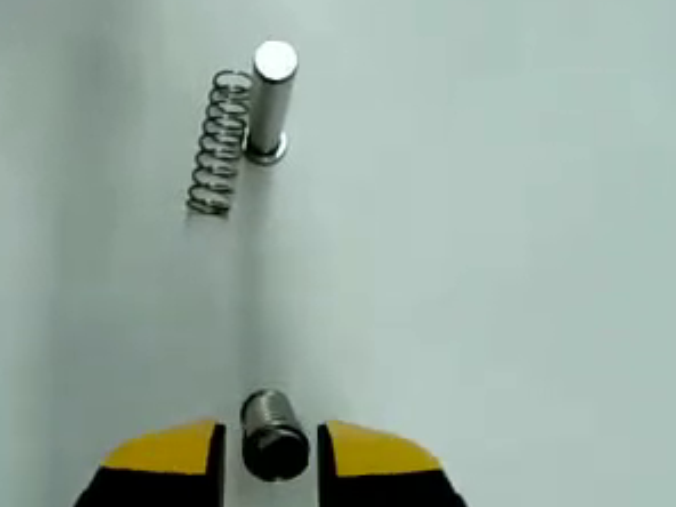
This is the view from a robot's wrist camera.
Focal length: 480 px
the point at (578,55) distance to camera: 21.0 cm.
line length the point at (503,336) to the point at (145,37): 18.3 cm.
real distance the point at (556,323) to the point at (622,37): 17.0 cm.
